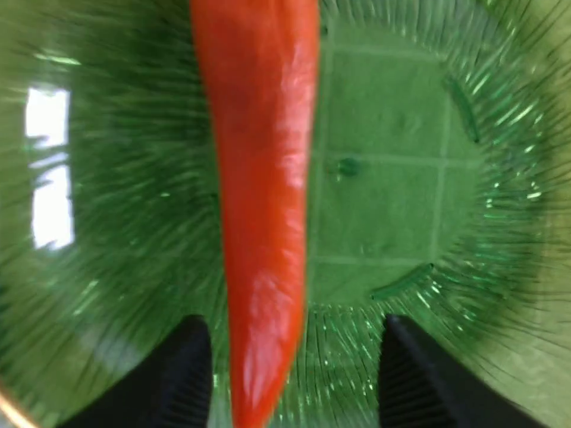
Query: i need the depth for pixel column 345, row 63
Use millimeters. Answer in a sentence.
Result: The picture puts pixel column 345, row 63 at a depth of 189 millimeters.
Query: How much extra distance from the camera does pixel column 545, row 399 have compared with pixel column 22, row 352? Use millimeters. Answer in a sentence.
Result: The depth offset of pixel column 545, row 399 relative to pixel column 22, row 352 is 42 millimeters.
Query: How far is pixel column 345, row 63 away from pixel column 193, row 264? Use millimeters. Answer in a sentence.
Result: The straight-line distance between pixel column 345, row 63 and pixel column 193, row 264 is 88 millimeters.
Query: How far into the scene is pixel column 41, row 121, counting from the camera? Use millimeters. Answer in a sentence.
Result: The distance from the camera to pixel column 41, row 121 comes out to 157 millimeters.
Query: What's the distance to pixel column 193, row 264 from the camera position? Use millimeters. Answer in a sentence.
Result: The distance between the lens and pixel column 193, row 264 is 182 millimeters.
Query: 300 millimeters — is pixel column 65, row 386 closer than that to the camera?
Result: yes
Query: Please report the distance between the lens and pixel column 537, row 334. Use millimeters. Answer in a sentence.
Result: Pixel column 537, row 334 lies at roughly 202 millimeters from the camera.
